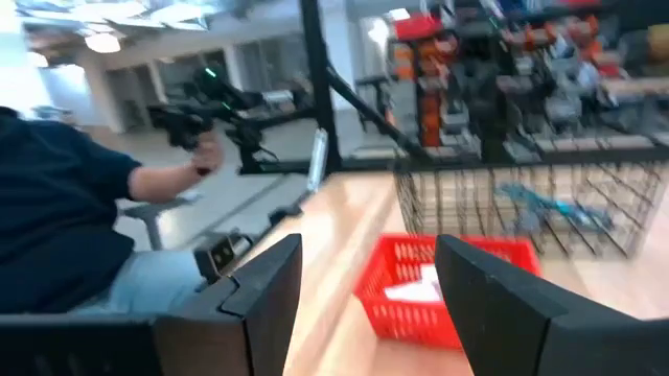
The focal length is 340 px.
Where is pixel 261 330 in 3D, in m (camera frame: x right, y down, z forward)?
(-0.015, 0.028, 0.067)

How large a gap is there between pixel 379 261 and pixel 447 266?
0.268 metres

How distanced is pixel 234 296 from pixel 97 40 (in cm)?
556.2

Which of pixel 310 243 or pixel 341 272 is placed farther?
pixel 310 243

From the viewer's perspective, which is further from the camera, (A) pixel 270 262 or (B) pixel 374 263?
(B) pixel 374 263

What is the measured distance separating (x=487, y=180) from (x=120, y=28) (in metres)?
5.183

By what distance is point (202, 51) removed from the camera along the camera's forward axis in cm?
448.1

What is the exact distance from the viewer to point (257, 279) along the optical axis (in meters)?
0.073

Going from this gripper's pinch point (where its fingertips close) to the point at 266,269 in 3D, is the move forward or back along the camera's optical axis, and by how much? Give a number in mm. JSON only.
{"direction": "back", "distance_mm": 31}

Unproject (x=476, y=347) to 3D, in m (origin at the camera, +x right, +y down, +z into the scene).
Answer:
(0.034, 0.038, 0.082)

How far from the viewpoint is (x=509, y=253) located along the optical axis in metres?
0.335

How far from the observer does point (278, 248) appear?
3.65 inches

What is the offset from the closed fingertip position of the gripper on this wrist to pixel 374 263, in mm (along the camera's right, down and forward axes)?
(28, 57, 236)

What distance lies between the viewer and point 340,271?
430 mm

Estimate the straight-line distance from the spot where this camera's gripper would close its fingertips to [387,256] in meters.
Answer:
0.277

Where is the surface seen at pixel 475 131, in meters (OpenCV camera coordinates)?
(0.286, -0.121, 0.697)

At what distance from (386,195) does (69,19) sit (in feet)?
17.545

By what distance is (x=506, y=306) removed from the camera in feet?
0.227

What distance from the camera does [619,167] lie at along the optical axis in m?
0.592

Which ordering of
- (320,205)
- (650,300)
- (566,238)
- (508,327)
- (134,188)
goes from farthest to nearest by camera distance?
(134,188) > (320,205) > (566,238) > (650,300) > (508,327)

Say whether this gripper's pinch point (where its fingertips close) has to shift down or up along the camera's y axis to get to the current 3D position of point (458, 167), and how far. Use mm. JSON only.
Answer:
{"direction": "up", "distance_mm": 64}

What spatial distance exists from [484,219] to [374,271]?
0.779 feet

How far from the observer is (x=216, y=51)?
4485 millimetres

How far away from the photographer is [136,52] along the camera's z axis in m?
4.420

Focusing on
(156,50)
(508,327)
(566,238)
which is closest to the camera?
(508,327)

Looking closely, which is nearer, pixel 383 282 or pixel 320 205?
pixel 383 282

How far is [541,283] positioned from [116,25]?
550.6cm
